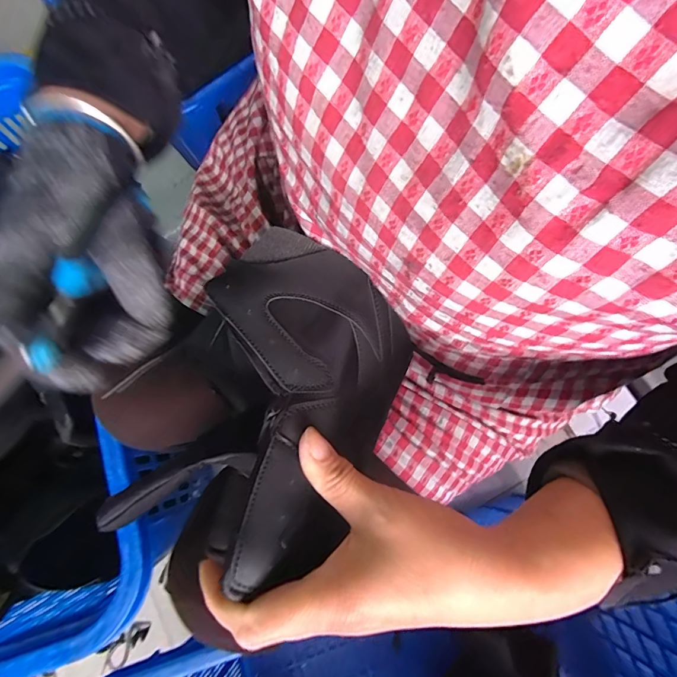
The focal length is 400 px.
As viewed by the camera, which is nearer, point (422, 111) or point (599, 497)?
point (422, 111)

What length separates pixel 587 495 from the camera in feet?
0.726

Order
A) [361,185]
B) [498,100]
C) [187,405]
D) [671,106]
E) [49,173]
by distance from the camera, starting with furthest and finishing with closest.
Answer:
[187,405], [49,173], [361,185], [498,100], [671,106]

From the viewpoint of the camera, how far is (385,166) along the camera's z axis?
0.565 ft

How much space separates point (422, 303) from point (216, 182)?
34.8cm

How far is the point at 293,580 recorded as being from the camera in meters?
0.201

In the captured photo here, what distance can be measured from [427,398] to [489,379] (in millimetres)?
71

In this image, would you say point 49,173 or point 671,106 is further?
point 49,173

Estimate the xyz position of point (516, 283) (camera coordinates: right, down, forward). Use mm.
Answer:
(69, -22, 156)

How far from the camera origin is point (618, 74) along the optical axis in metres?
0.112

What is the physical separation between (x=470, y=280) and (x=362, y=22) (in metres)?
0.112

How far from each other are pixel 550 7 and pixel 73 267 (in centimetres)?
20.7

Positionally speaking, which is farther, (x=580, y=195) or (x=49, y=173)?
(x=49, y=173)

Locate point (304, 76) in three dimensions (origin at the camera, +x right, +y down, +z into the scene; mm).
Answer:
(-15, -119, 181)

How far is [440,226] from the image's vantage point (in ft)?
0.539

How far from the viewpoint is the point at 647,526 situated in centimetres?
19.4

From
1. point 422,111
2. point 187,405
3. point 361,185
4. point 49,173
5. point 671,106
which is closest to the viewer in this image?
point 671,106

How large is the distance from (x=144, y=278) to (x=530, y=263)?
19.2 centimetres

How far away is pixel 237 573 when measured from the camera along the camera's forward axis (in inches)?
7.60

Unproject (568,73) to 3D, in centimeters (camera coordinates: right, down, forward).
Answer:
(6.7, -7.7, 11.6)

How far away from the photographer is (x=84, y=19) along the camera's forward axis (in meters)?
0.232

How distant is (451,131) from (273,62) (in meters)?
0.103

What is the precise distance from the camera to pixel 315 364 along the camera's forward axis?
24.7cm
